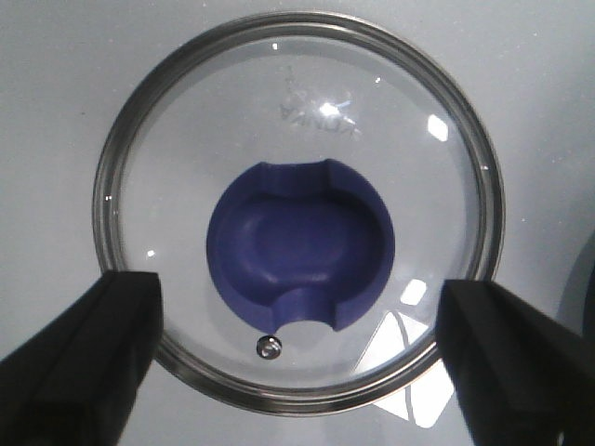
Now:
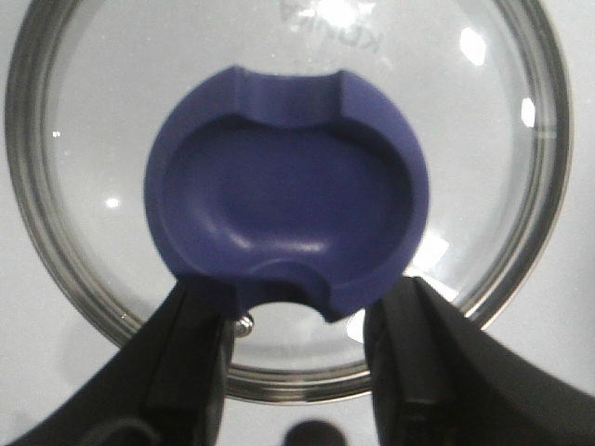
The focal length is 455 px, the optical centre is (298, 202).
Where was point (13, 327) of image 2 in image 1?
[63, 281]
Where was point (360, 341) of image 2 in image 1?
hidden
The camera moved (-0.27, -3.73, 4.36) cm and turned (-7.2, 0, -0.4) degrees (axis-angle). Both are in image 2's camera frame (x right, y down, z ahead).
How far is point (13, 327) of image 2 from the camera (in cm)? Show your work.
Same point in image 1: (63, 281)
Lens distortion: small
Without the rotation = (63, 281) rotated by (7.2, 0, 0.4) degrees = (66, 221)
Shift in y = 221 − 327 = -106 px
Pixels from centre = 221 − 202 = 19 px
Depth = (focal length × move down − pixels from centre × move ahead) ÷ shift = (455 × (-3.73) − 19 × 4.36) ÷ (-106) = (-1697.15 − 82.84) ÷ (-106) = -1779.99 ÷ (-106) = 16.8 cm
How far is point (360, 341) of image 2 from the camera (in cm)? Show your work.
Same point in image 1: hidden, so can't triangulate
Depth ≈ 16.9 cm
